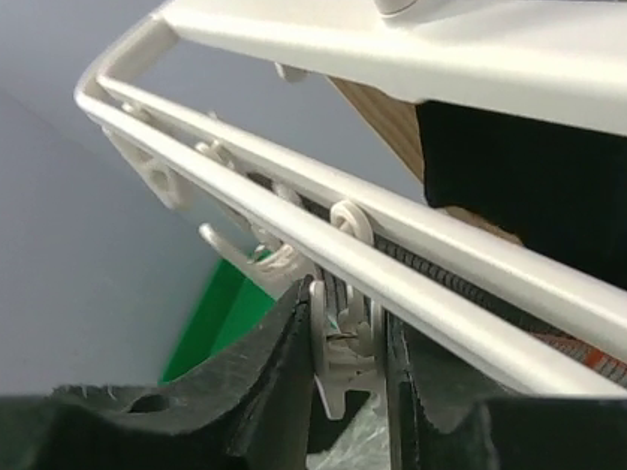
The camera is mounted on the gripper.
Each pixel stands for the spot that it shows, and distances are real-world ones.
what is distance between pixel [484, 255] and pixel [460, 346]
20 mm.
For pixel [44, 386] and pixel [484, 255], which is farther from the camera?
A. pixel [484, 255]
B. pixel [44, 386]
B.
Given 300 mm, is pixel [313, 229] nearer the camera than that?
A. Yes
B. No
A.
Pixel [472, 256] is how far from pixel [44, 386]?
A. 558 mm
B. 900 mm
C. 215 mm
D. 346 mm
B.
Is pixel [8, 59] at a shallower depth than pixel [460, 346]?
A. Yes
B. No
B.
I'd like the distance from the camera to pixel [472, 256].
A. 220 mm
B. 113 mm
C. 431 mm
B.
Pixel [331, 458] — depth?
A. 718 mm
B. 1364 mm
A.
